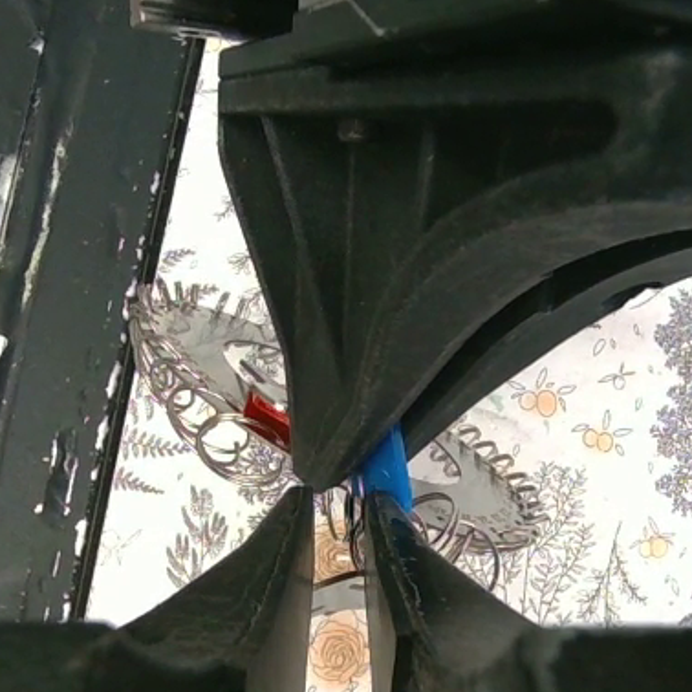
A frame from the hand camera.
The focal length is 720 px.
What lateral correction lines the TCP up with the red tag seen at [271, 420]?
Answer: Left by 1.7 cm
